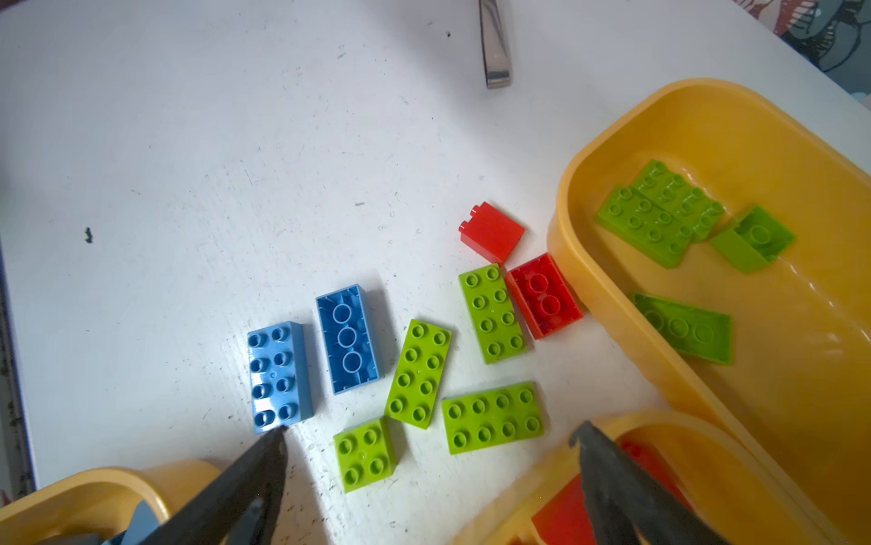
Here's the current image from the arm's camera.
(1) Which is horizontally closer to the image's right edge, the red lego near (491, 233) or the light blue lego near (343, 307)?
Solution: the red lego
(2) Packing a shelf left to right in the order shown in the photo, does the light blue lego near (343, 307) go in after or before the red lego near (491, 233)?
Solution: before
